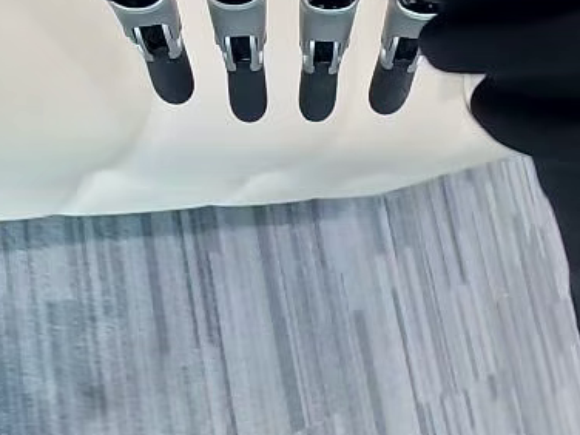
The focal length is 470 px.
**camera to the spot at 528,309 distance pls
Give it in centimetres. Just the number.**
129

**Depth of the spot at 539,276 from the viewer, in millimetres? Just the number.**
1379

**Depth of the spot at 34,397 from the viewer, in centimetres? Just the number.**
56

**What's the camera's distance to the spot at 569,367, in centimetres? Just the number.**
138

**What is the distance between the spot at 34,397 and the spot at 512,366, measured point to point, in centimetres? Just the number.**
106

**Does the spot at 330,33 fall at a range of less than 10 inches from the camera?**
yes

